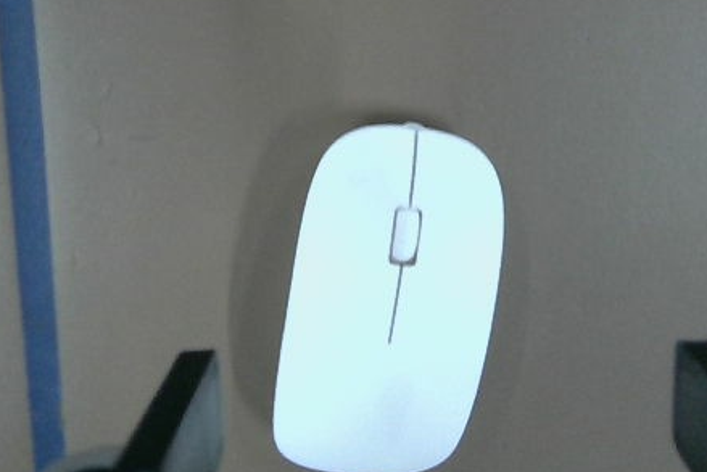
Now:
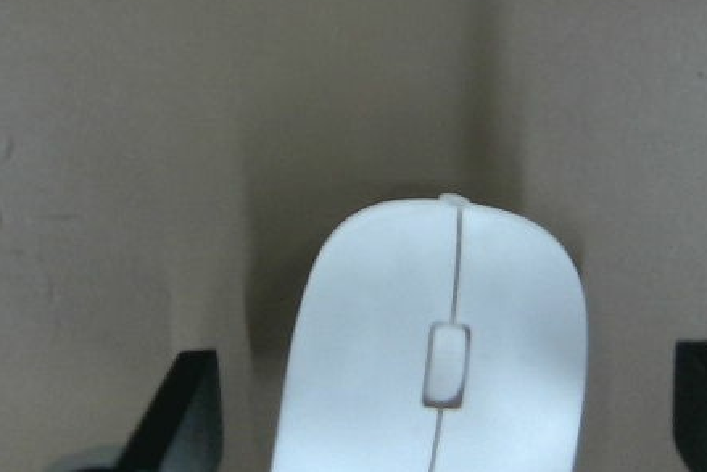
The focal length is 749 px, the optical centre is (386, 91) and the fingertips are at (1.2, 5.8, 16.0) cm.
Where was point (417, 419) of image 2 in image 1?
[385, 272]
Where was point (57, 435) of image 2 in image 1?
[137, 293]
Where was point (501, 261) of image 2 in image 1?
[445, 167]
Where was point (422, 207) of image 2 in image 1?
[391, 129]
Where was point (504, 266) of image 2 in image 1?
[447, 170]
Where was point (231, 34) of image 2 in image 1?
[259, 12]
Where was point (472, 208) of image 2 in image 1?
[425, 131]
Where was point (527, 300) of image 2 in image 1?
[463, 193]
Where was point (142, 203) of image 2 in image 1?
[198, 129]
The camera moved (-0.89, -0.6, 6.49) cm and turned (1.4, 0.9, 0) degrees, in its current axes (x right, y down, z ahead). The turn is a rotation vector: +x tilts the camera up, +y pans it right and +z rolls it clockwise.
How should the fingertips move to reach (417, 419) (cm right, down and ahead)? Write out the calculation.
Same point in image 1: (385, 272)
Lens distortion: small
Corrected for the turn = (385, 272) rotated by (-1.4, -0.9, 0) degrees = (373, 292)
Shift in y = 292 − 419 = -127 px
Pixels from centre = 292 − 91 = 201 px
Depth = (focal length × move down − pixels from centre × move ahead) / shift = (749 × (-0.6) − 201 × 6.49) / (-127) = (-449.4 − 1304.49) / (-127) = -1753.89 / (-127) = 13.8 cm
Right of the camera = (x − centre x) × depth / focal length = (417 − 386) × 13.8 / 749 = 0.6 cm
Down from the camera = (y − centre y) × depth / focal length = (419 − 91) × 13.8 / 749 = 6.0 cm
From the fingertips = (right, down, depth) − fingertips = (0.6, 6.0, 13.8) − (1.2, 5.8, 16.0) = (-0.6, 0.2, -2.2) cm
Between the fingers? yes
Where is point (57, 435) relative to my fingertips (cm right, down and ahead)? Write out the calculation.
Same point in image 1: (137, 293)
Lens distortion: small
Corrected for the turn = (137, 293) rotated by (-1.4, -0.9, 0) degrees = (122, 314)
Shift in y = 314 − 435 = -121 px
Pixels from centre = 314 − 91 = 223 px
Depth = (focal length × move down − pixels from centre × move ahead) / shift = (749 × (-0.6) − 223 × 6.49) / (-121) = (-449.4 − 1447.27) / (-121) = -1896.67 / (-121) = 15.7 cm
Right of the camera = (x − centre x) × depth / focal length = (57 − 386) × 15.7 / 749 = -6.9 cm
Down from the camera = (y − centre y) × depth / focal length = (435 − 91) × 15.7 / 749 = 7.2 cm
From the fingertips = (right, down, depth) − fingertips = (-6.9, 7.2, 15.7) − (1.2, 5.8, 16.0) = (-8.1, 1.4, -0.3) cm
Between the fingers? no
